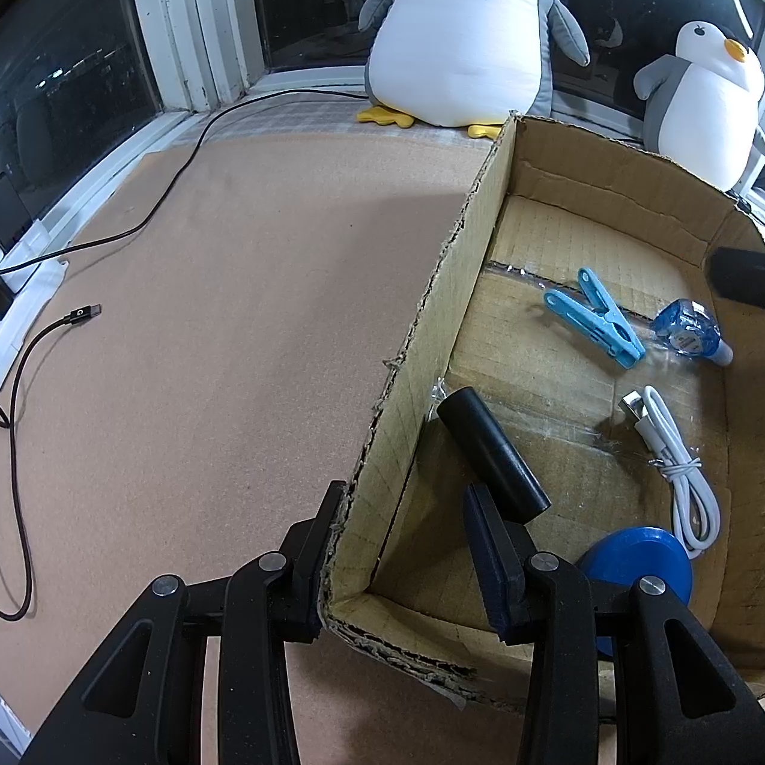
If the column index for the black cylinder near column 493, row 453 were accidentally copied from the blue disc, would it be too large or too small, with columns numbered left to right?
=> Too large
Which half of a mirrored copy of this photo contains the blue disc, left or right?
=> Left
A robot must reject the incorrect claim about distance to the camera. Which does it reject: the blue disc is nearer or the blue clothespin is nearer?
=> The blue clothespin is nearer
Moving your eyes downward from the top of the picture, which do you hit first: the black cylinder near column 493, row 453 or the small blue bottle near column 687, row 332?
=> The small blue bottle
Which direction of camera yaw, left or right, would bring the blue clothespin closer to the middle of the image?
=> Right
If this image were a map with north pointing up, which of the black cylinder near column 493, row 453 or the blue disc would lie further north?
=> The black cylinder
